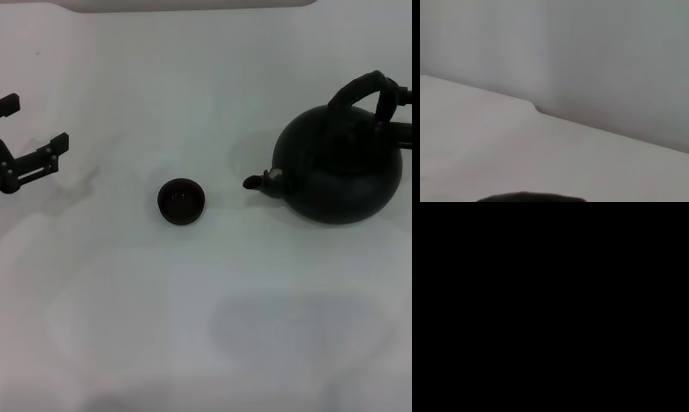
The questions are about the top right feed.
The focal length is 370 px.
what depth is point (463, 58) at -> Along the camera's viewing axis, point (463, 58) is 751mm out.
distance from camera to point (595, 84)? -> The range from the camera to point (595, 84) is 539mm.
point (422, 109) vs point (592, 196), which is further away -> Of point (422, 109) and point (592, 196), the one with the larger depth is point (422, 109).
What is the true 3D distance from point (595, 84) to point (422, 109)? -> The direct distance between point (595, 84) and point (422, 109) works out to 331mm.
